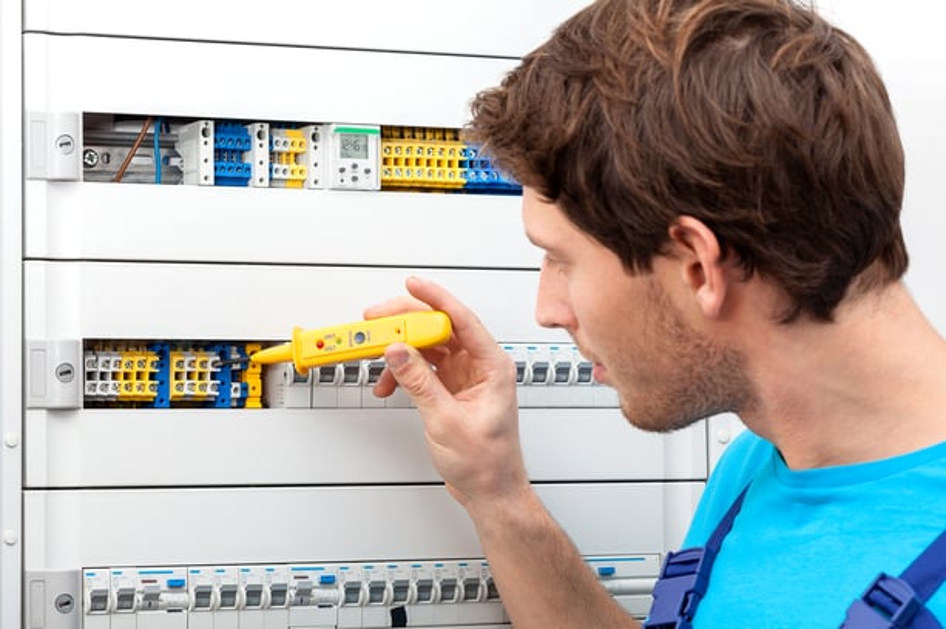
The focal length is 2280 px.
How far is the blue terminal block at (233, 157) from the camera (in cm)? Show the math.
Edges: (232, 121), (232, 186)
Actual span ≈ 4.4 cm
Span in pixels = 186 - 121 = 65 px
Distance from the camera = focal length · actual span / span in pixels = 2280 · 4.4 / 65 = 154.3 cm
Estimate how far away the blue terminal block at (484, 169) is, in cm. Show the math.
Edges: (462, 188), (521, 188)
Actual span ≈ 4.1 cm
Span in pixels = 521 - 462 = 59 px
Distance from the camera = focal length · actual span / span in pixels = 2280 · 4.1 / 59 = 158.4 cm
